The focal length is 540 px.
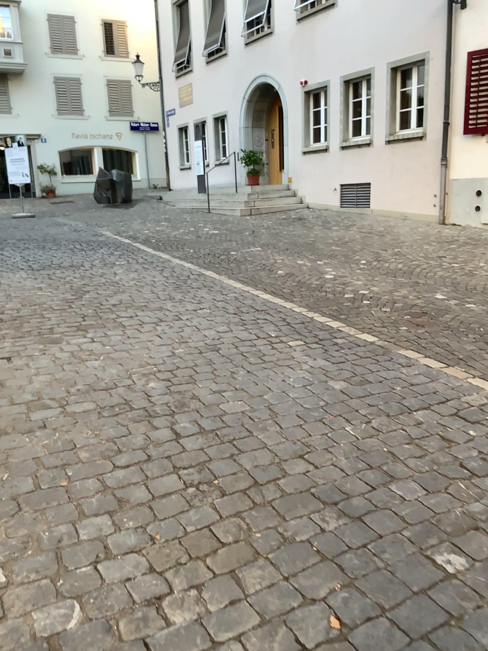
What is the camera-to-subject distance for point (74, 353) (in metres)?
3.80

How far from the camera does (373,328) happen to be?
186 inches

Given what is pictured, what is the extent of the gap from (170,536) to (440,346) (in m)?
2.96

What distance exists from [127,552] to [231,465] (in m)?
0.69

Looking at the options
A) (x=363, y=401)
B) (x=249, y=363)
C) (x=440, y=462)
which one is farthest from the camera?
(x=249, y=363)

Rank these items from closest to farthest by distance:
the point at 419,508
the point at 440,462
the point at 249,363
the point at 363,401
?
the point at 419,508
the point at 440,462
the point at 363,401
the point at 249,363

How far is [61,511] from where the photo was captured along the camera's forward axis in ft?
6.90

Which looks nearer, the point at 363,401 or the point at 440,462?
the point at 440,462

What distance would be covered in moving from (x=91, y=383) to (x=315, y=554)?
72.9 inches

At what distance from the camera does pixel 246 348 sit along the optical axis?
4.10 meters

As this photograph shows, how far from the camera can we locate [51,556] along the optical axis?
186 centimetres

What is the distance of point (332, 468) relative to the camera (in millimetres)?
2506

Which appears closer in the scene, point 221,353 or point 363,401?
point 363,401

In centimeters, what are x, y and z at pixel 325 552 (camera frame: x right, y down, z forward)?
(29, 83, 194)

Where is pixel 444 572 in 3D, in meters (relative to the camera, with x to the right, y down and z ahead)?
(0.69, 0.87, 1.87)

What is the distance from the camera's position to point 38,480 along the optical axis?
2.28 metres

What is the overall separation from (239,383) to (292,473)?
105 cm

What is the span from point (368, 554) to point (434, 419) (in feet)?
4.32

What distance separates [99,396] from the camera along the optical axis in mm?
3121

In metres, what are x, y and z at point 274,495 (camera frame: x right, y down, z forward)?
(0.13, 0.74, 2.27)

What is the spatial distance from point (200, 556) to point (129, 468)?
0.65m

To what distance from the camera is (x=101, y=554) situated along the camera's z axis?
1.88 meters

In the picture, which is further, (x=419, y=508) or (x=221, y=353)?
(x=221, y=353)
